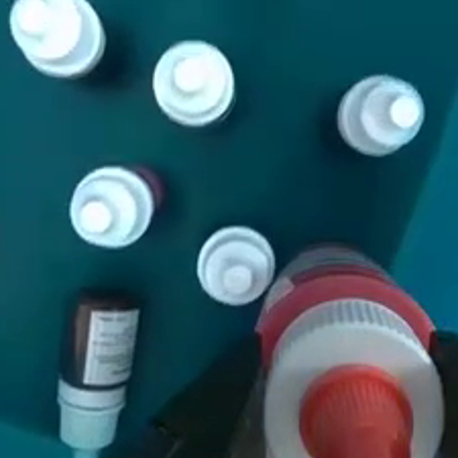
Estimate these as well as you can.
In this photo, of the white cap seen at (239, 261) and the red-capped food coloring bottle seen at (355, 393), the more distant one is the white cap.
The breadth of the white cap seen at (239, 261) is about 17 mm.
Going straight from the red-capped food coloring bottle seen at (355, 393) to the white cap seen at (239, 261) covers 66 mm.
